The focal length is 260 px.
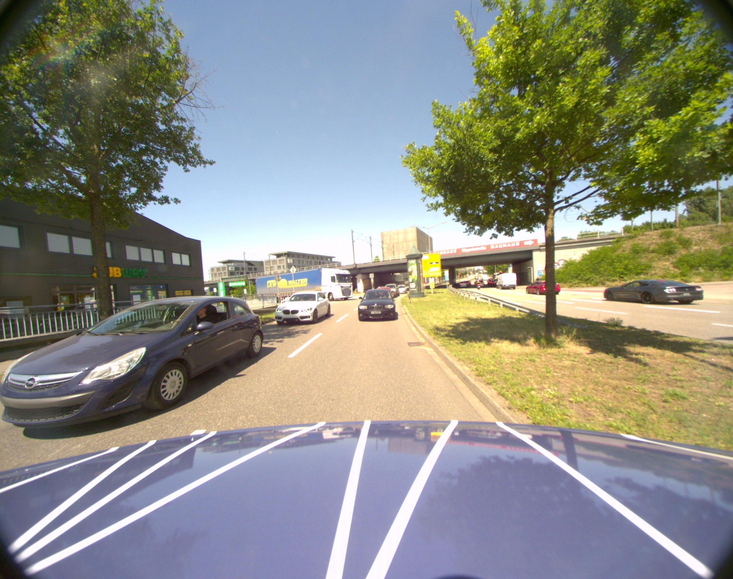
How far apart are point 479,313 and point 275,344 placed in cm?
961

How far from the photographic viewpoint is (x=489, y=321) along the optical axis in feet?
34.4

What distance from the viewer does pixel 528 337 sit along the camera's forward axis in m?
7.26

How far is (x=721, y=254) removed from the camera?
27.8m

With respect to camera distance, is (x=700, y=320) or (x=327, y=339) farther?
(x=700, y=320)

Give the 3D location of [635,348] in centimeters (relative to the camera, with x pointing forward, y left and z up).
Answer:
(566, -589, -123)

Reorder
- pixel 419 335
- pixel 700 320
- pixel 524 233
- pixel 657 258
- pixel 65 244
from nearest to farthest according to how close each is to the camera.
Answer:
pixel 524 233, pixel 419 335, pixel 700 320, pixel 65 244, pixel 657 258

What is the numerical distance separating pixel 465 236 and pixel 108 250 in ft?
72.6

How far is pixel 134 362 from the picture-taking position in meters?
3.15

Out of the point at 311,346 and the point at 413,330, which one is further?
the point at 413,330

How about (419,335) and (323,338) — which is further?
(323,338)

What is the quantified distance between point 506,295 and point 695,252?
2275 centimetres

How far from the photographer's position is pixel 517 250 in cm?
4392

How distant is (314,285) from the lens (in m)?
32.4

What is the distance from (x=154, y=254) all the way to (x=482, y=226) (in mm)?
24677

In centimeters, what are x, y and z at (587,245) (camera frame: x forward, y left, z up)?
(3926, -3345, 707)

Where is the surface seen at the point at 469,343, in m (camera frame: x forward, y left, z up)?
(6.50, -2.57, -1.30)

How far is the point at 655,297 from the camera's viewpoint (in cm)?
1369

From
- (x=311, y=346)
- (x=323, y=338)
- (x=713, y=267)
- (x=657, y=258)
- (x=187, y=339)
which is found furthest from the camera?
(x=657, y=258)

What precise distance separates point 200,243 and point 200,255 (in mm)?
1255

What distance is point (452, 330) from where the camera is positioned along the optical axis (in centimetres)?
847

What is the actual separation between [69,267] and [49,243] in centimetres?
146

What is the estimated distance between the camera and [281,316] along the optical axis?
1089 centimetres
